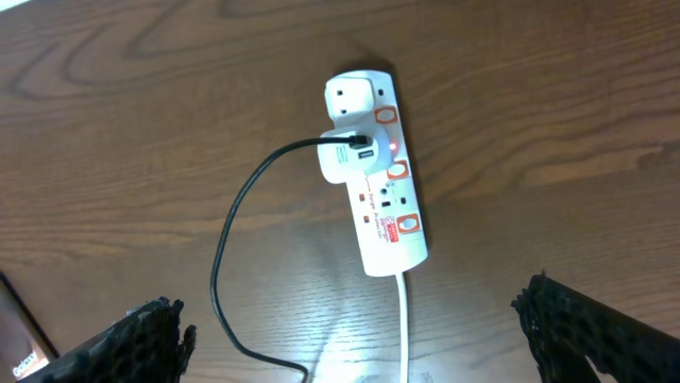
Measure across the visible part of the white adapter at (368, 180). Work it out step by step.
Physical span ≈ 21.1 cm
Edge pixels: (345, 72), (389, 274)
Span in the image = √((389 - 345)² + (274 - 72)²) = 207 px
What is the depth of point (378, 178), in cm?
35.0
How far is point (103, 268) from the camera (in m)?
0.460
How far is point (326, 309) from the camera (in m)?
0.398
